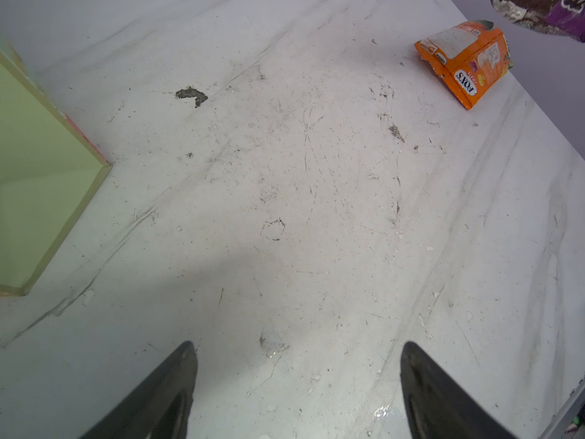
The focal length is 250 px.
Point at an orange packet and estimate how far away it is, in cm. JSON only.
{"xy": [467, 55], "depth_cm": 39.1}
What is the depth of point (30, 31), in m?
0.253
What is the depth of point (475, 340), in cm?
24.8
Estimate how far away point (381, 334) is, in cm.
22.7
